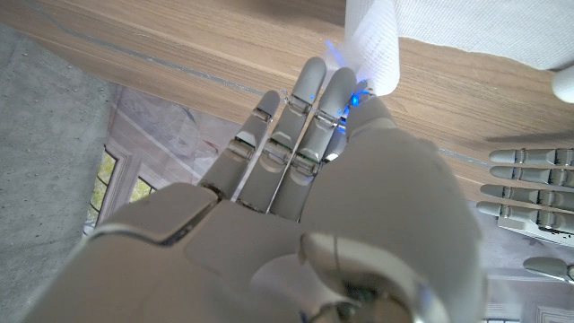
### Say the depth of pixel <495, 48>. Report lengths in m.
0.148

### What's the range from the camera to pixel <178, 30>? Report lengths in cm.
25.5

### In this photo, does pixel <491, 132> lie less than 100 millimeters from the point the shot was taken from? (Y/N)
N

